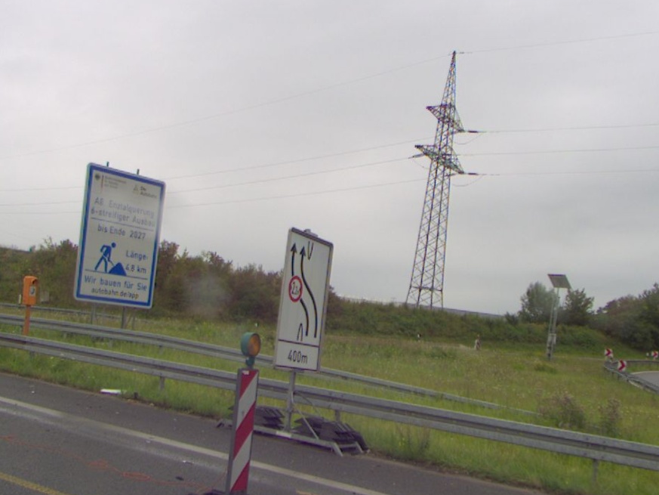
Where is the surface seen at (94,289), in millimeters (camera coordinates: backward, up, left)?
(-23404, -1285, 7538)

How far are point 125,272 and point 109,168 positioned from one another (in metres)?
3.21

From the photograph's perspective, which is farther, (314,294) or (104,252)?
(104,252)

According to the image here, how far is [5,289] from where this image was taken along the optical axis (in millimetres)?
59029

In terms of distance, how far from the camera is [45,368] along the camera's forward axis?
15596 millimetres

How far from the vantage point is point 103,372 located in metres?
15.4

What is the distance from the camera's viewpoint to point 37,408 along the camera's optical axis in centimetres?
1063

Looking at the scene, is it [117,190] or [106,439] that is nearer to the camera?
[106,439]

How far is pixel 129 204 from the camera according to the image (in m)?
24.4

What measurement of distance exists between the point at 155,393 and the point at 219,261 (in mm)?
54381

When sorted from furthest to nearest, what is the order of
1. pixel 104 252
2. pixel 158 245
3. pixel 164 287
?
pixel 164 287 → pixel 158 245 → pixel 104 252

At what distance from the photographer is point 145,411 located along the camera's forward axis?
39.3ft

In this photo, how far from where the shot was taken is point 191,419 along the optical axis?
39.0ft

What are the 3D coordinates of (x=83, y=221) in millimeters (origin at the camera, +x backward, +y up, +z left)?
(-23205, 800, 7762)

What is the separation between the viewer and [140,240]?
971 inches

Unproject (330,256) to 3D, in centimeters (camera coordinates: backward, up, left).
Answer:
(-1187, -14, 1)

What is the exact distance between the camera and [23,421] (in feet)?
30.2

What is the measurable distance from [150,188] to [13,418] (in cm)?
1630

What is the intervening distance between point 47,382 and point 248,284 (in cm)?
5063

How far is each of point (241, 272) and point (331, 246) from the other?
5944 cm

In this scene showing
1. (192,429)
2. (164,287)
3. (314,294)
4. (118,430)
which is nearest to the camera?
(118,430)

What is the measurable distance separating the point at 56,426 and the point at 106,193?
1549cm

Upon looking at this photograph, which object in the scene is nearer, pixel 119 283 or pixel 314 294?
pixel 314 294
